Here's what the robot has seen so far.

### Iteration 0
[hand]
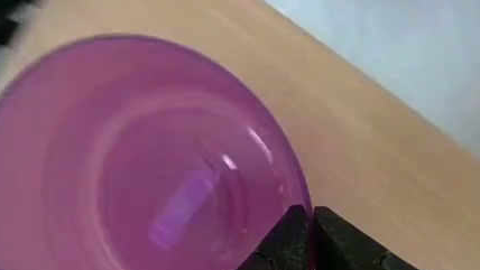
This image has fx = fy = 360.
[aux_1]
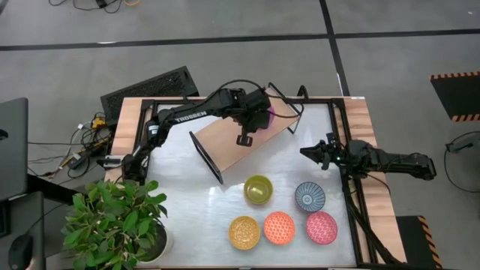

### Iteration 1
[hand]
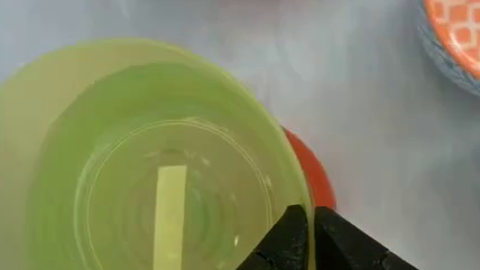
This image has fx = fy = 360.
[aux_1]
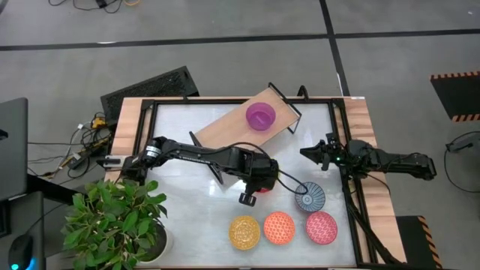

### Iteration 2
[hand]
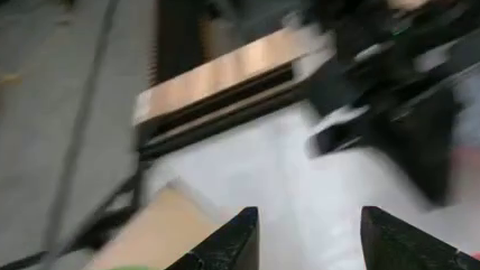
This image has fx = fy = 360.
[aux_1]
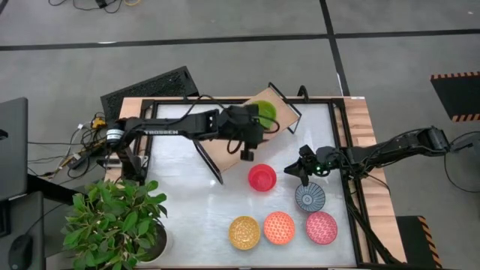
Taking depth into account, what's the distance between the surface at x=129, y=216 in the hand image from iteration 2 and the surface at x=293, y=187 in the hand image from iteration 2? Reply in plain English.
Taking depth into account, the surface at x=129, y=216 in the hand image from iteration 2 and the surface at x=293, y=187 in the hand image from iteration 2 are 25.6 cm apart.
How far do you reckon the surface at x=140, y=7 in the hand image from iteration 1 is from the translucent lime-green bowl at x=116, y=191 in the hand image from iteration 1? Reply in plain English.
Straight-line distance, the surface at x=140, y=7 in the hand image from iteration 1 to the translucent lime-green bowl at x=116, y=191 in the hand image from iteration 1: 16.5 cm.
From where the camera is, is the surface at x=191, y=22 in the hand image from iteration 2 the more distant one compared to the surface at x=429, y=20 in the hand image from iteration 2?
yes
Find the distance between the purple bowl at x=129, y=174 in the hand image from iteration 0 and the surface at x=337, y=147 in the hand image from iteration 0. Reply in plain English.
From the purple bowl at x=129, y=174 in the hand image from iteration 0 to the surface at x=337, y=147 in the hand image from iteration 0 it is 8.5 cm.
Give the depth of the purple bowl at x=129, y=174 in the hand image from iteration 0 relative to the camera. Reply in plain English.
Judging by eye, the purple bowl at x=129, y=174 in the hand image from iteration 0 is 13.9 cm from the camera.
